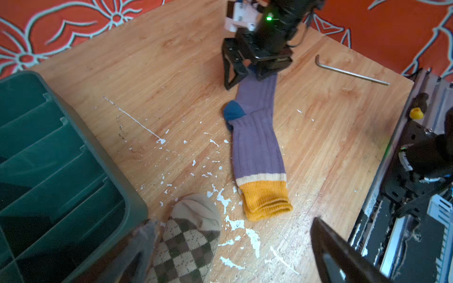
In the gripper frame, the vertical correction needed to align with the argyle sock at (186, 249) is 6.0 in down.
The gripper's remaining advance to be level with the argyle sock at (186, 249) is 3.0 in.
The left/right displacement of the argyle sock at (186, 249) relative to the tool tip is 2.4 in left.
